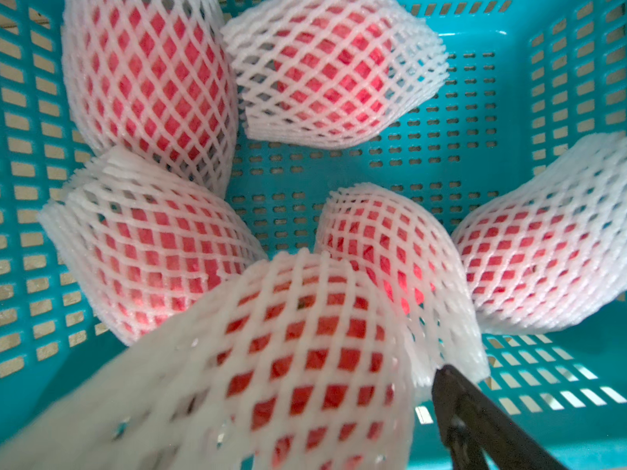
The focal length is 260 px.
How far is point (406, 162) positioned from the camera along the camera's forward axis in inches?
7.80

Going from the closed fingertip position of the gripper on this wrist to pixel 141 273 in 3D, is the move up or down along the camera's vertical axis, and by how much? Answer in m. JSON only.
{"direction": "up", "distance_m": 0.032}

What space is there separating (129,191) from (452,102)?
21.7cm

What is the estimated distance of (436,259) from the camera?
0.123 meters

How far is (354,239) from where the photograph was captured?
0.135 m

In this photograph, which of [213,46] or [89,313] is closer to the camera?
[213,46]

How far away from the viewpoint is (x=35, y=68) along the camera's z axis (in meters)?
0.146

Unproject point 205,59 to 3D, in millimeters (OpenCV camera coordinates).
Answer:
(-52, -79, 127)

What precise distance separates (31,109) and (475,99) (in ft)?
0.914

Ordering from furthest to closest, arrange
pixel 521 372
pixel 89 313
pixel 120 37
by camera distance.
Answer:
pixel 89 313 → pixel 521 372 → pixel 120 37

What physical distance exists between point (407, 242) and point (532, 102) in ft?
0.514

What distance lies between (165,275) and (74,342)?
0.088 metres

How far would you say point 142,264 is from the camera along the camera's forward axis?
0.124 metres

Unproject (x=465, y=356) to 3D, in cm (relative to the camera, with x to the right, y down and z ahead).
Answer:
(6.6, 5.0, 11.3)

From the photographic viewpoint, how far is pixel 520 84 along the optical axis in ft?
0.620

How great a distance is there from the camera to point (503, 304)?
136 millimetres

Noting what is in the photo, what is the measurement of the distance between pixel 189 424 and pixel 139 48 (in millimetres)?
142

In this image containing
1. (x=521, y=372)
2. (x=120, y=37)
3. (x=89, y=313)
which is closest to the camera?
(x=120, y=37)

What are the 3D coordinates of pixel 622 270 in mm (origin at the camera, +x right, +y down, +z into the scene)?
(147, 16, 119)

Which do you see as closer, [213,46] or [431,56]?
[213,46]

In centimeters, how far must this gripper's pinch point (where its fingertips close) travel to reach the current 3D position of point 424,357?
4.9

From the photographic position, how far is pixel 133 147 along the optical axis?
13.5cm

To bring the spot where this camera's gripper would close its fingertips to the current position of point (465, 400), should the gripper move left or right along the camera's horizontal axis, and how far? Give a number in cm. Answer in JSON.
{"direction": "right", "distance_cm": 4.1}

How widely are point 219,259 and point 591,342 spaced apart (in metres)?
0.214

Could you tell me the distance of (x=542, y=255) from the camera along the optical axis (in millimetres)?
127

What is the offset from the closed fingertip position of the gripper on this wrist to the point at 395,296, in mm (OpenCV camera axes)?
(34, -23, 23)

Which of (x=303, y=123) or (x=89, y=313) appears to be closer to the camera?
(x=303, y=123)
